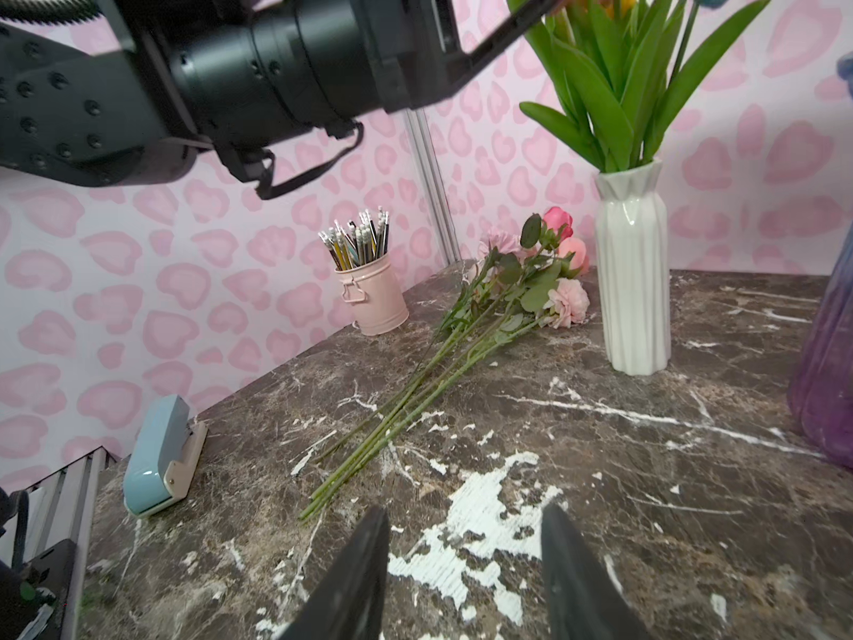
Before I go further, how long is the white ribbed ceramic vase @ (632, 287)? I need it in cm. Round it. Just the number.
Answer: 18
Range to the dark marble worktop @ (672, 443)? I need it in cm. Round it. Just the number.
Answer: 28
